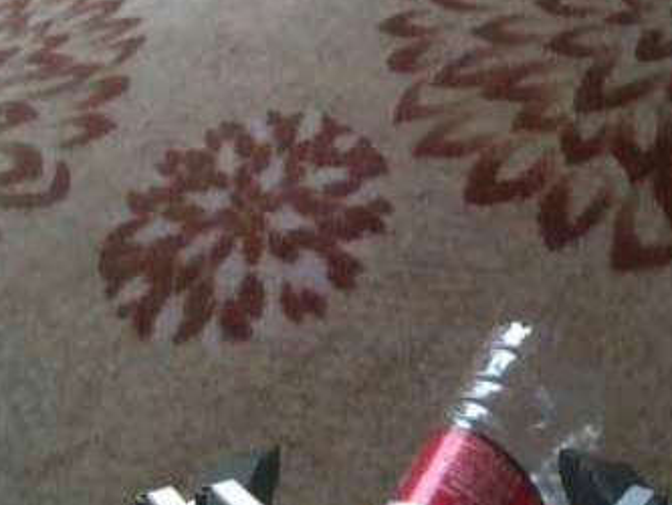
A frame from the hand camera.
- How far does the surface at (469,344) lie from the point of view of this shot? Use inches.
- Relative to the camera, the surface at (469,344) sits at a depth of 14.7 inches.
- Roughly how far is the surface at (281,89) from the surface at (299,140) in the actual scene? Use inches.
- The distance of the surface at (281,89) from the surface at (299,140) is about 2.8 inches.
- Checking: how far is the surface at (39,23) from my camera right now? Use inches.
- From the viewpoint of this photo, the surface at (39,23) is 29.9 inches away.
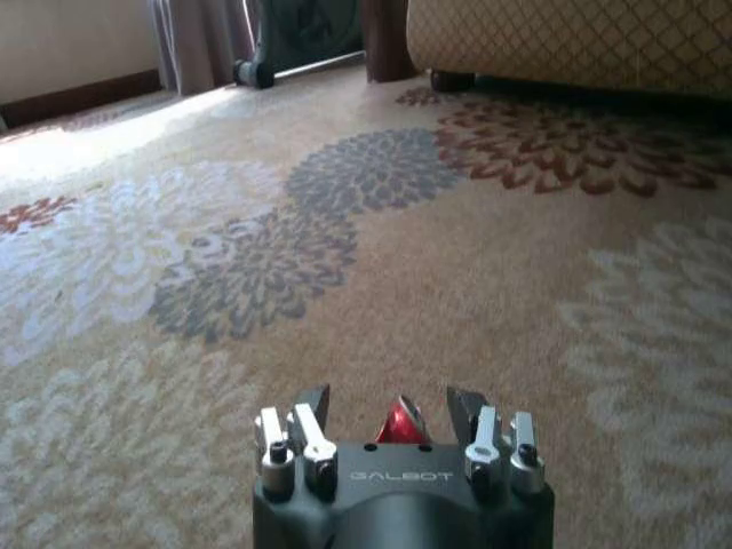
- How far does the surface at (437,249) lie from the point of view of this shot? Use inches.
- Relative to the camera, the surface at (437,249) sits at a depth of 18.2 inches.
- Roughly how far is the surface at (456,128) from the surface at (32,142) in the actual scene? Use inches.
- The distance of the surface at (456,128) from the surface at (32,142) is about 65.6 inches.
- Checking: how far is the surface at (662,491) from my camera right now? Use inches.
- From the viewpoint of this photo, the surface at (662,491) is 8.9 inches away.
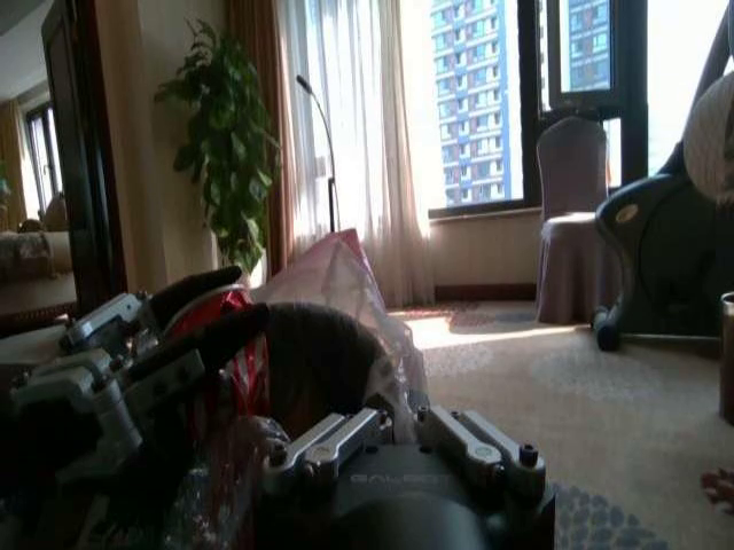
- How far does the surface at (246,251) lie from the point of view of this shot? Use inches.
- Relative to the camera, the surface at (246,251) sits at a depth of 107.3 inches.
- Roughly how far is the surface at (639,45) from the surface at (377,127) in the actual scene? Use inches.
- The distance of the surface at (639,45) from the surface at (377,127) is about 68.1 inches.
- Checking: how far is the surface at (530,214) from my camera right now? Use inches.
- From the viewpoint of this photo, the surface at (530,214) is 99.9 inches away.
